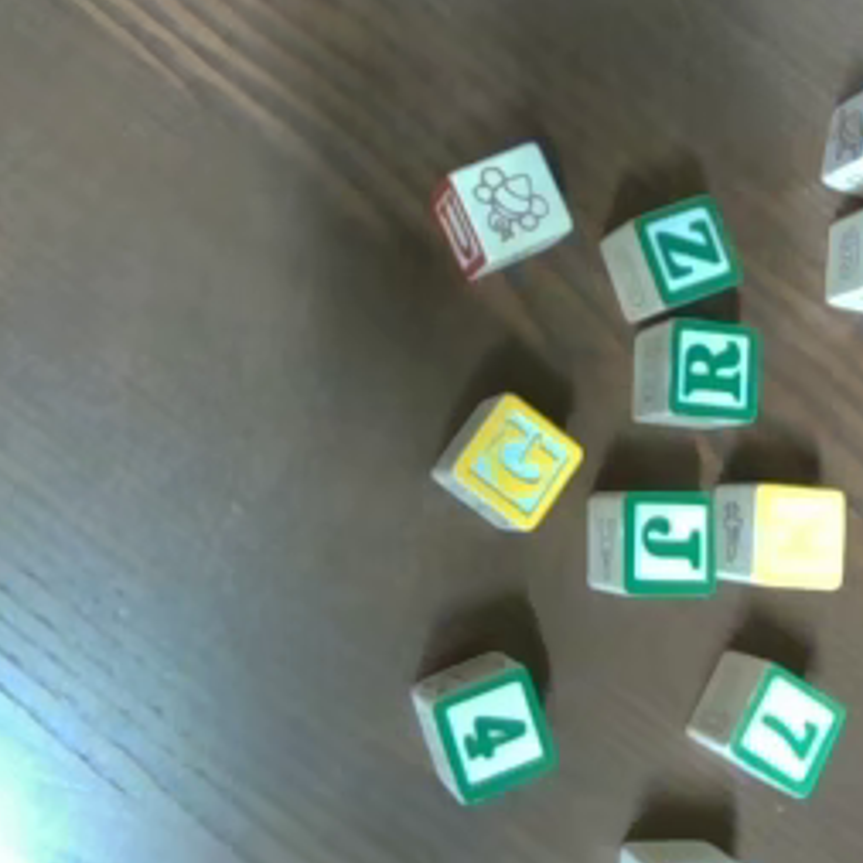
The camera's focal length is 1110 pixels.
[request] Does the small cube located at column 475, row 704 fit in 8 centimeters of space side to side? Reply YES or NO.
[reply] YES
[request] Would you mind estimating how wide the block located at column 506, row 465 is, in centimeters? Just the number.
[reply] 3.4
